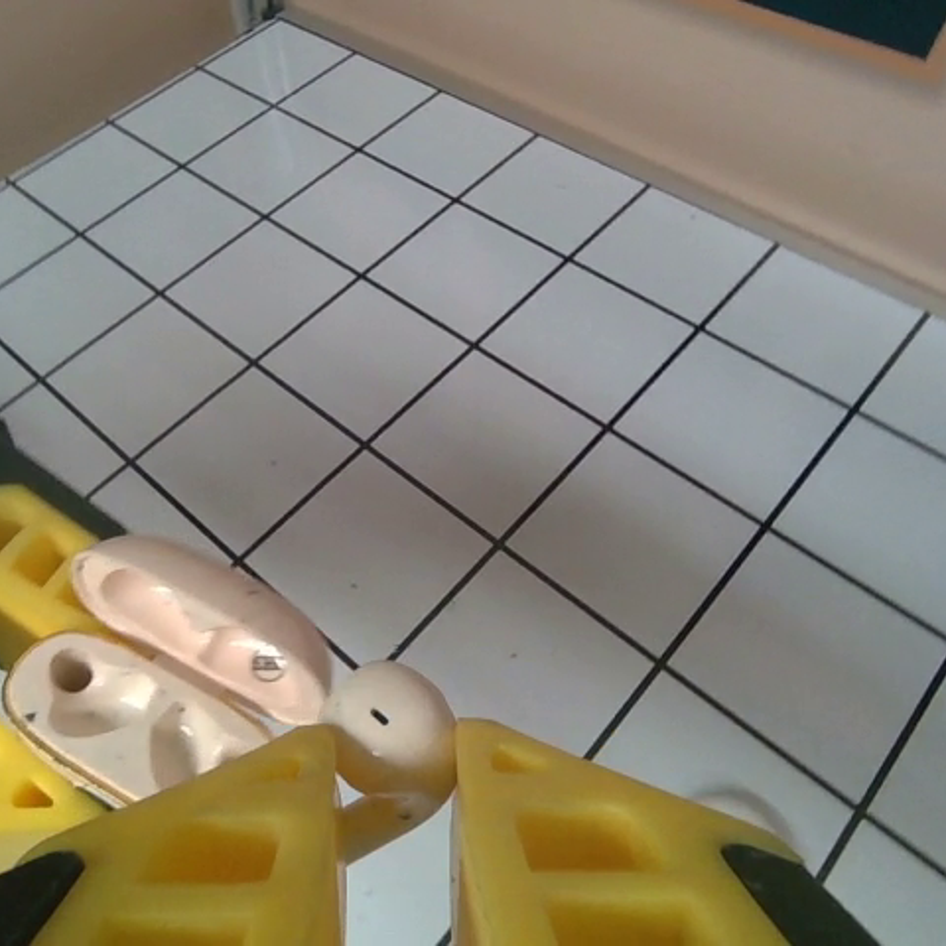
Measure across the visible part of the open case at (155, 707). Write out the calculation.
Actual size ≈ 4.2 cm
Edge pixels: (105, 796), (235, 571)
Size in the image = √((235 − 105)² + (796 − 571)²) = 260 px
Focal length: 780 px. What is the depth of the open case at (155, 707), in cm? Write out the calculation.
Depth = focal length × actual size / size in the image = 780 × 4.2 / 260 = 12.6 cm
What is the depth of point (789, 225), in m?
0.54
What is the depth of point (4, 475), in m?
0.16
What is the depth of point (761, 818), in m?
0.34
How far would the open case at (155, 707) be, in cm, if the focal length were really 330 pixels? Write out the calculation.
Depth = focal length × actual size / size in the image = 330 × 4.2 / 260 = 5.3 cm
